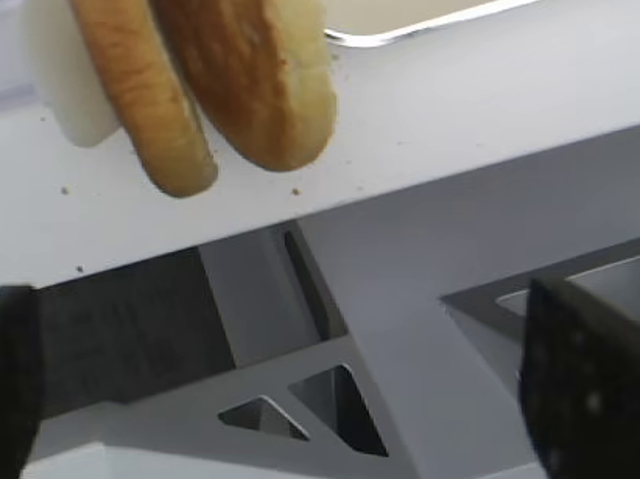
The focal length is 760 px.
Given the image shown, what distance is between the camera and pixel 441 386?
18.66 inches

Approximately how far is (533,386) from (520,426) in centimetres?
34.4

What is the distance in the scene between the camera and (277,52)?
0.153 m

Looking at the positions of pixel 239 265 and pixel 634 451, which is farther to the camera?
pixel 239 265

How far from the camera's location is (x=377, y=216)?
0.585 meters

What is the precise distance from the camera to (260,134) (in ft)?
0.611

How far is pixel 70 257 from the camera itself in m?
0.262

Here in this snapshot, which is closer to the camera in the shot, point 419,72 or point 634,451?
point 634,451

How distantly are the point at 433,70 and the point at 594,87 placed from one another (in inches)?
2.18

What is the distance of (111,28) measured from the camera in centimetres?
13.9

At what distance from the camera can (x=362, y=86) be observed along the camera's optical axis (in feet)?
0.809

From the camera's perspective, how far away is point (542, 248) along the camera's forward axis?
526mm

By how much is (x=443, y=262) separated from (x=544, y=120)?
0.933 feet

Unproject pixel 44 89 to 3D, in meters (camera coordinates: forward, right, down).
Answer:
(0.175, -0.065, -0.035)

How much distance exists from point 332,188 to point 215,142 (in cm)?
4.4

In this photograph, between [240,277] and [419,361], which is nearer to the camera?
[419,361]

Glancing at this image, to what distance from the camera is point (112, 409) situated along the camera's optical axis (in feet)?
0.930

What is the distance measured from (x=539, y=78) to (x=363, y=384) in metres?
0.263

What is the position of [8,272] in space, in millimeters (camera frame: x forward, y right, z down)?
(261, -107, 12)

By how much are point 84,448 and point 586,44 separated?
0.705 feet

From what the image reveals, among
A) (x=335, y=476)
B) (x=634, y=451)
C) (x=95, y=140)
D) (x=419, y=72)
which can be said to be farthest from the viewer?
(x=335, y=476)

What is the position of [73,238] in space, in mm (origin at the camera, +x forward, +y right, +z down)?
(258, -84, 0)

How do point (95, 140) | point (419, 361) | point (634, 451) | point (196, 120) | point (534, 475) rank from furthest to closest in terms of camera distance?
point (419, 361) → point (534, 475) → point (95, 140) → point (196, 120) → point (634, 451)
